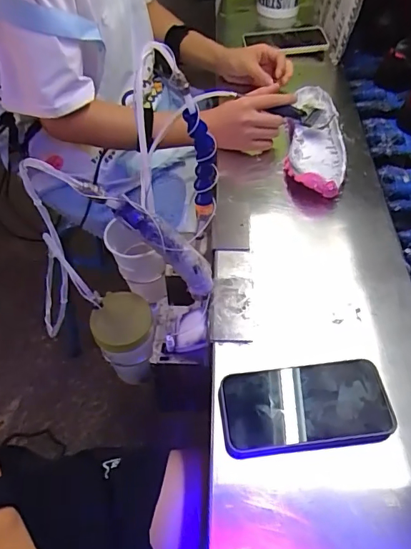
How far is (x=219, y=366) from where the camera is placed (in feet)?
1.601

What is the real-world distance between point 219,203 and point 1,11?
0.379m

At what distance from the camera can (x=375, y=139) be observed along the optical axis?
0.810 m

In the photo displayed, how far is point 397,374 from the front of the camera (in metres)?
0.479

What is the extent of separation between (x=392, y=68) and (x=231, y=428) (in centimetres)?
79.2

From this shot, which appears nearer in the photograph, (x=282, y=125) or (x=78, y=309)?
(x=282, y=125)

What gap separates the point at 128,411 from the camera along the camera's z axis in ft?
4.244

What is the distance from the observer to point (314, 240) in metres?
0.599

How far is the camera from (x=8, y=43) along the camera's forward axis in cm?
60.8

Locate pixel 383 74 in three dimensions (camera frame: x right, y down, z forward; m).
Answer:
(0.358, -0.401, 0.896)

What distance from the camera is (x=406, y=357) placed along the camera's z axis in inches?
19.19

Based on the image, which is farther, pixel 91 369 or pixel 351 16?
pixel 91 369

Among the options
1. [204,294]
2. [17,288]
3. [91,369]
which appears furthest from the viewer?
[17,288]

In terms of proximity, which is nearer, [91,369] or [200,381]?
[200,381]

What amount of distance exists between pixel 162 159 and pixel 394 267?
1.612ft

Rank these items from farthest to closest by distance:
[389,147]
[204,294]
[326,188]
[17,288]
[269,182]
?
[17,288], [389,147], [269,182], [326,188], [204,294]

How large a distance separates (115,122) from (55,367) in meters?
0.909

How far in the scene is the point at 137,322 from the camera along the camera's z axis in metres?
0.546

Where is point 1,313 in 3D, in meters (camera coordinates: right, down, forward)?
(-0.663, 0.126, 1.485)

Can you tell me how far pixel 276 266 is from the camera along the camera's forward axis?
22.13 inches

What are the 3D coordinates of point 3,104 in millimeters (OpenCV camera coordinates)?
(-320, -268, 719)

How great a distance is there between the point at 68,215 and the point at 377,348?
62.1 centimetres

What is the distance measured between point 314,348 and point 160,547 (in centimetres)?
27.5
